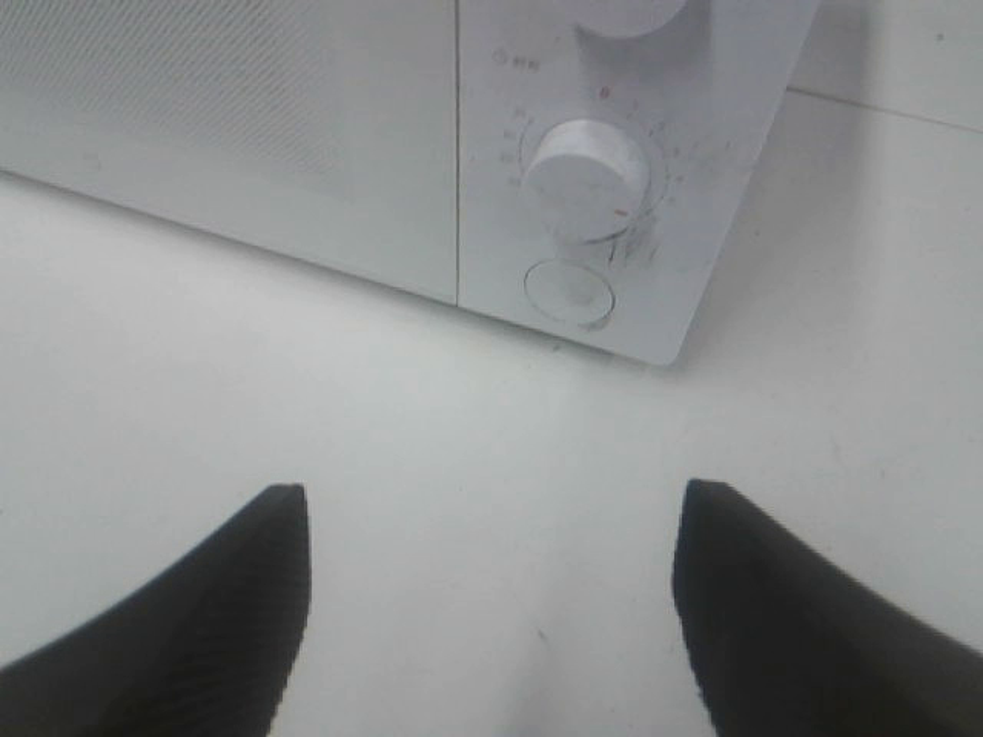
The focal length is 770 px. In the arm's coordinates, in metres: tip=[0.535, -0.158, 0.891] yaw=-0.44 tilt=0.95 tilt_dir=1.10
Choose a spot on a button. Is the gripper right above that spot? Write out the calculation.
Button: at (569, 290)
Spot straight below the gripper: (454, 702)
Gap right in the picture ≈ 0.040 m
Gap up in the picture ≈ 0.139 m
Picture right, in the arm's axes = (cos(yaw), sin(yaw)) = (cos(-0.44), sin(-0.44)) = (0.905, -0.426)
Picture up, in the arm's axes = (-sin(yaw), cos(yaw)) = (0.426, 0.905)
Move = gap right × picture right + gap up × picture up = 0.040 × (0.905, -0.426) + 0.139 × (0.426, 0.905) = (0.095, 0.109) m
Goal = tip + move = (0.535, -0.158) + (0.095, 0.109) = (0.630, -0.049) m
Distance to move = √(0.095² + 0.109²) = 0.145 m
Lined up (within 0.02 m)? 0.145 ≥ 0.02, so no
